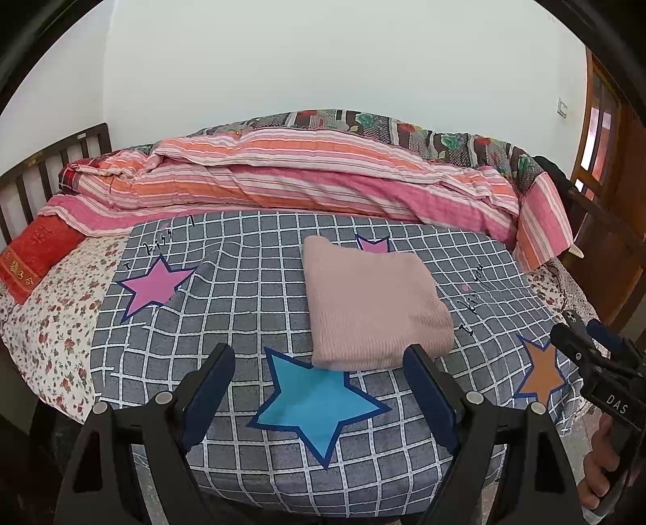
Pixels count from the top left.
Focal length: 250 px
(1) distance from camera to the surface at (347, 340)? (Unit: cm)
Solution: Maybe 28.6 centimeters.
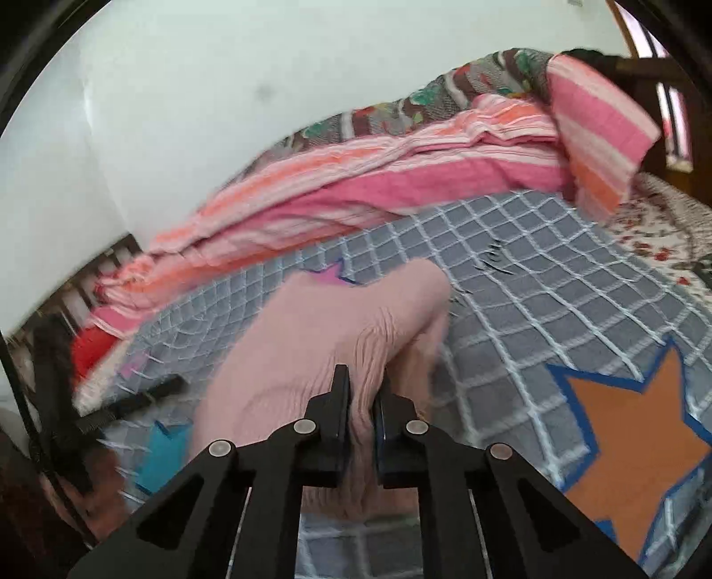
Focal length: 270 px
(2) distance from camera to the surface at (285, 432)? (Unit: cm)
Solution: Maybe 7.4 centimeters.
